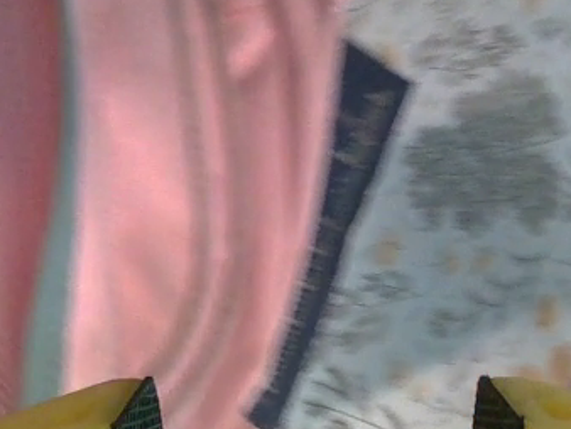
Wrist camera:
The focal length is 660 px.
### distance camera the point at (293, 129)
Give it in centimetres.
23.2

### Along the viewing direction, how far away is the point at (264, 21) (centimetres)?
23.2

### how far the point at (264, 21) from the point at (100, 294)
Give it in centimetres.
12.3

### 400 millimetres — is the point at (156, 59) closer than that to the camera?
yes

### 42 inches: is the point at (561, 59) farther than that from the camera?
no

